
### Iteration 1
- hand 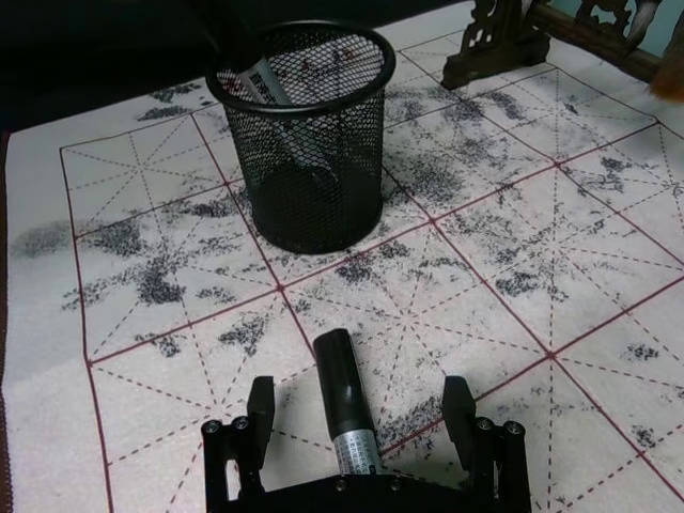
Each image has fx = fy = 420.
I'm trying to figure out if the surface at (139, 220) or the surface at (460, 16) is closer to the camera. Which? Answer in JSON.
{"value": "surface at (139, 220)"}

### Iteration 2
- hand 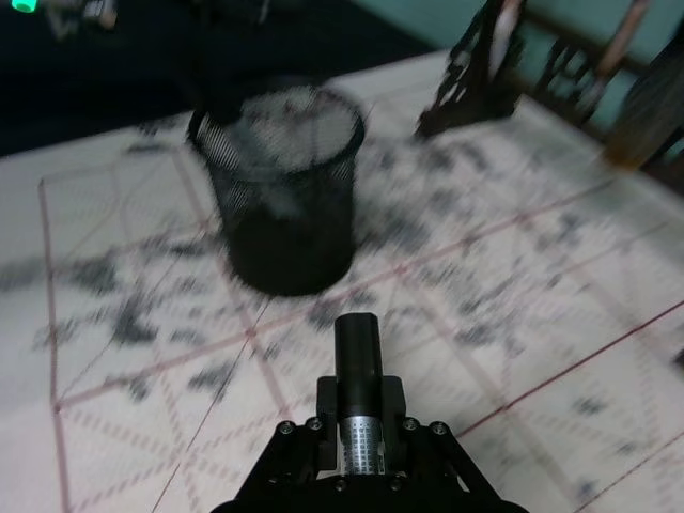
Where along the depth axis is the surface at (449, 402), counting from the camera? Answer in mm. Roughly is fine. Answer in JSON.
{"value_mm": 197}
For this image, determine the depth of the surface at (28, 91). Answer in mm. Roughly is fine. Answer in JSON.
{"value_mm": 389}
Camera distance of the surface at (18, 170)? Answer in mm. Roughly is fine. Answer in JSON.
{"value_mm": 313}

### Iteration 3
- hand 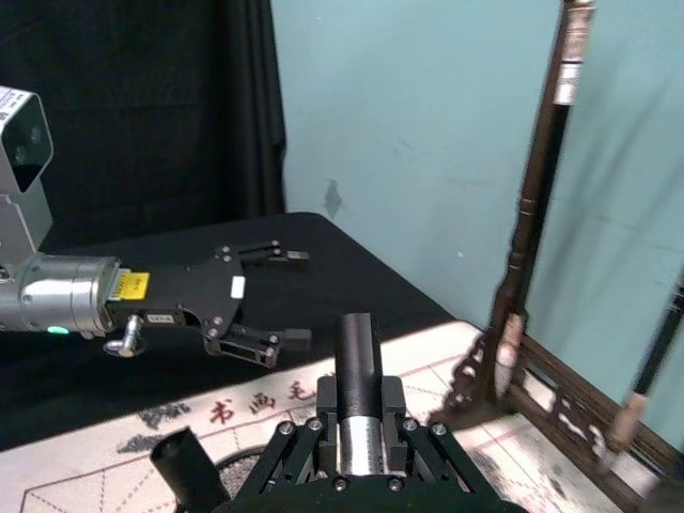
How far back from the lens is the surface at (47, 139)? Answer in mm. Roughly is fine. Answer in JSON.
{"value_mm": 242}
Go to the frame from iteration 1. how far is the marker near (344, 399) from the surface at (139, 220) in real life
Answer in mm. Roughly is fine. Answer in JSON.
{"value_mm": 185}
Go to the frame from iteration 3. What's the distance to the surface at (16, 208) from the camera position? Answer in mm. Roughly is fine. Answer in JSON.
{"value_mm": 235}
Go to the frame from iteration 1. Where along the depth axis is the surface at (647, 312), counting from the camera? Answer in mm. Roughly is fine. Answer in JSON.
{"value_mm": 215}
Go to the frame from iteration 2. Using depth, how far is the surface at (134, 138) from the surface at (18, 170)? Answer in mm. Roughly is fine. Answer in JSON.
{"value_mm": 85}
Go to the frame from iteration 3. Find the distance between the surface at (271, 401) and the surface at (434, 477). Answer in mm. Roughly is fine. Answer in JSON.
{"value_mm": 295}
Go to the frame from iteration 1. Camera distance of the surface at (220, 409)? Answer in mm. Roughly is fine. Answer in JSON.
{"value_mm": 194}
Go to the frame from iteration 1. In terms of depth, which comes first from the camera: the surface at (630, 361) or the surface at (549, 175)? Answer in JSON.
{"value": "surface at (630, 361)"}
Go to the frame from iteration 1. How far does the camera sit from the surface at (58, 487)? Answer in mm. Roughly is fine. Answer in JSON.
{"value_mm": 176}
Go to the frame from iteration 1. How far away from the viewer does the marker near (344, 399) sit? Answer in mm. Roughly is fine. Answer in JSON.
{"value_mm": 178}
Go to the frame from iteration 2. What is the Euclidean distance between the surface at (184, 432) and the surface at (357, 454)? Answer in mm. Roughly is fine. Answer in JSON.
{"value_mm": 88}
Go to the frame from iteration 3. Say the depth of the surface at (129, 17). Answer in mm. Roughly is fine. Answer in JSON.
{"value_mm": 744}
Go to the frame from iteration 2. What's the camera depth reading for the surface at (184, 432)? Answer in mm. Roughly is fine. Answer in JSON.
{"value_mm": 190}
